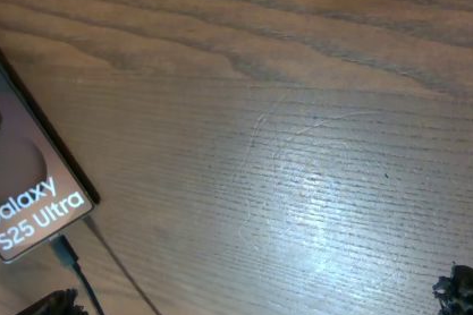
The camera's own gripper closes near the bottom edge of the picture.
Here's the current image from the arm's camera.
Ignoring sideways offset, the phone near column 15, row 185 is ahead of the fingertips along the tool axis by 0.170 m.
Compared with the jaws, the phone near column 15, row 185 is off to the left.
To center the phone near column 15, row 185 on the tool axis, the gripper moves 0.173 m to the left and 0.047 m down.
